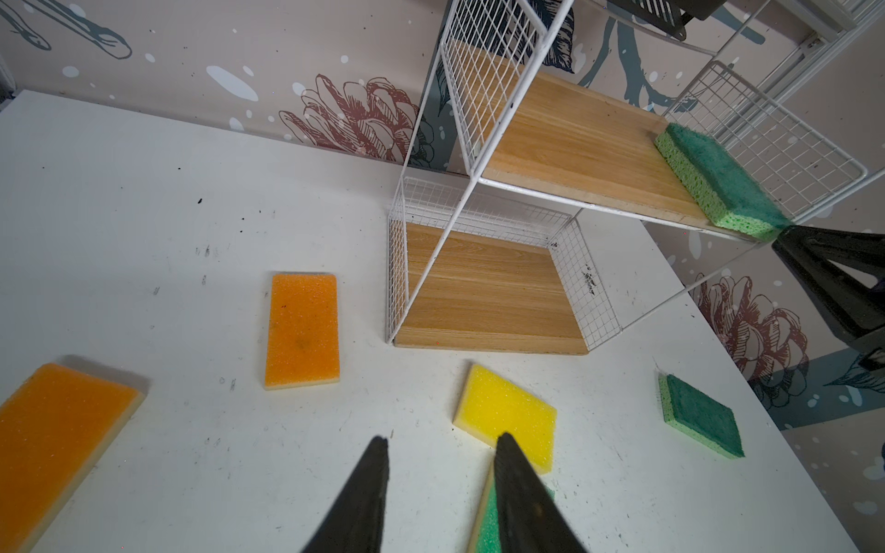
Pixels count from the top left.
Q: If the orange sponge at (302, 331) tows the yellow sponge at (496, 408) behind it, which way is the pair heading in the image, right or left?
(1) right (2) left
A: 2
Q: To tow the orange sponge at (302, 331) farther from the yellow sponge at (496, 408), which way should the robot drag it, right or left?
(1) left (2) right
A: 1
